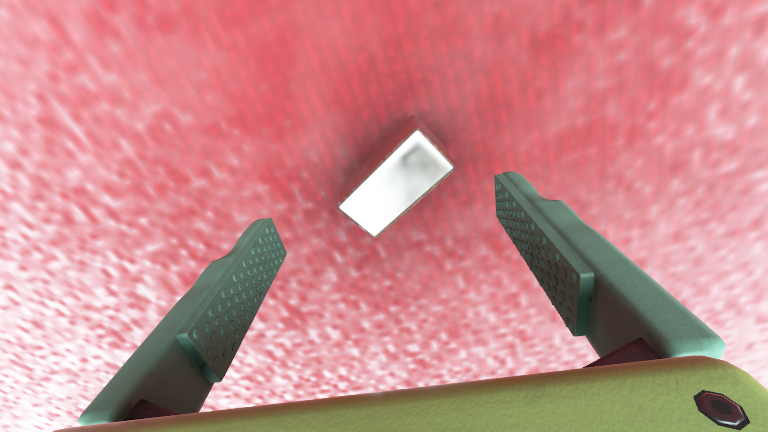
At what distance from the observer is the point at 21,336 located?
26.5cm

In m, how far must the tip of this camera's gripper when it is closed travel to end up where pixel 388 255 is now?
0.076

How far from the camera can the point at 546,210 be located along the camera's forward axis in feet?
0.327

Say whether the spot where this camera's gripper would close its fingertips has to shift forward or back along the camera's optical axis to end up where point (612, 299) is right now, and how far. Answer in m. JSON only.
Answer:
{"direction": "back", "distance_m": 0.078}

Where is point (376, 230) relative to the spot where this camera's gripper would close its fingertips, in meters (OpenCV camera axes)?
(-0.004, 0.007, 0.021)

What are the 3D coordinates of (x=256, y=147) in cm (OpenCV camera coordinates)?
(-7.5, -4.0, 18.1)

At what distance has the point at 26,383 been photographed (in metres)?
0.297

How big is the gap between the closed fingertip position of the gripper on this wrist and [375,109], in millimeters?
64

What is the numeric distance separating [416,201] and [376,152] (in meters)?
0.037

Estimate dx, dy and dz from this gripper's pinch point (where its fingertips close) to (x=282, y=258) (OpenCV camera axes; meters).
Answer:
(-0.049, 0.020, 0.003)

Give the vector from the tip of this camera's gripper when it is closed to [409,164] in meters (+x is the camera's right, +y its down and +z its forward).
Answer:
(0.013, -0.026, 0.002)

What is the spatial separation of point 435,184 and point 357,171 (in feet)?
0.159

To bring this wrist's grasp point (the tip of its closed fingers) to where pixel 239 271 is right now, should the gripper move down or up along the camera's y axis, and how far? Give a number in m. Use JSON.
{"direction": "down", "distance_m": 0.020}

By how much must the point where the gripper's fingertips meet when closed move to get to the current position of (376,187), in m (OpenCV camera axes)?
(-0.003, -0.015, 0.009)

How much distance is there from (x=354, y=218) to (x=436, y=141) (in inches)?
2.29

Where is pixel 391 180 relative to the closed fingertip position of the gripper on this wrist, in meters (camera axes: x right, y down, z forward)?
(0.004, -0.018, 0.007)

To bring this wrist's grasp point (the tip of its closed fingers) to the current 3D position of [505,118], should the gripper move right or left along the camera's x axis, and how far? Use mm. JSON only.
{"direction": "right", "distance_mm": 68}

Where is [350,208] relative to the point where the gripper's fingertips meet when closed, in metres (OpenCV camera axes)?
(-0.017, -0.005, 0.015)

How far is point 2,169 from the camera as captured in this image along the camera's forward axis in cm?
19.0

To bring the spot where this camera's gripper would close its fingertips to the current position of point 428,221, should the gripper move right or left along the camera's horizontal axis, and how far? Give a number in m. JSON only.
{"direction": "right", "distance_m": 0.030}
